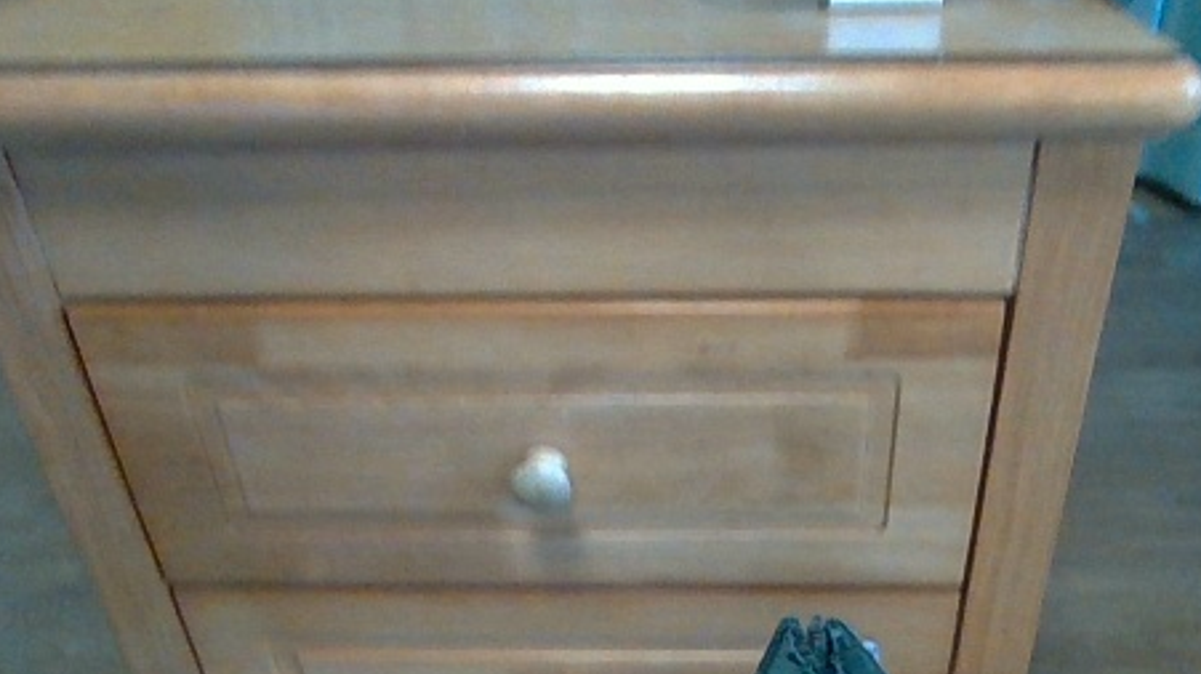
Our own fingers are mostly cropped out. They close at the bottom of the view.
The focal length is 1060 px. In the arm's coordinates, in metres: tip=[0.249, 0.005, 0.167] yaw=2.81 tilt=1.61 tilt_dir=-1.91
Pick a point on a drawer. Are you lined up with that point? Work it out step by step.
Drawer: pixel (741, 440)
Where the gripper would land if lowered vertically: below the image
Error right in the image ≈ 0.005 m
Error up in the image ≈ 0.306 m
Image right, in the arm's axes = (cos(yaw), sin(yaw)) = (cos(2.81), sin(2.81)) = (-0.946, 0.326)
Image up, in the arm's axes = (-sin(yaw), cos(yaw)) = (-0.326, -0.946)
Move = error right × image right + error up × image up = 0.005 × (-0.946, 0.326) + 0.306 × (-0.326, -0.946) = (-0.104, -0.288) m
Goal = tip + move = (0.249, 0.005) + (-0.104, -0.288) = (0.145, -0.283) m
Length of the move = √((-0.104)² + (-0.288)²) = 0.306 m
Lined up (within 0.02 m)? 0.306 ≥ 0.02, so no
